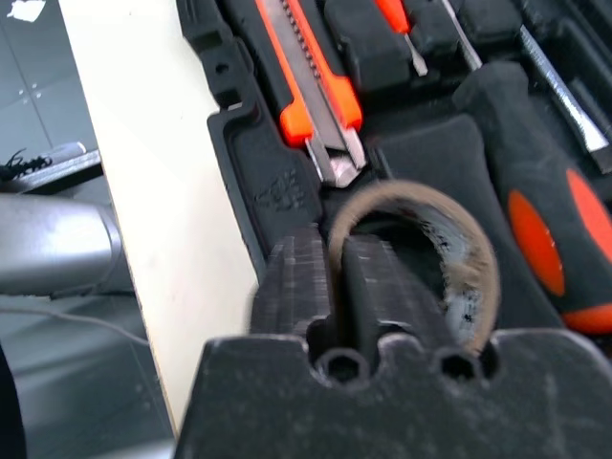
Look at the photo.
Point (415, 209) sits 4.1 inches from the camera.
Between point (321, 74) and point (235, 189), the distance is 2.2 inches.
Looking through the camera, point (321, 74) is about 5.4 inches away.
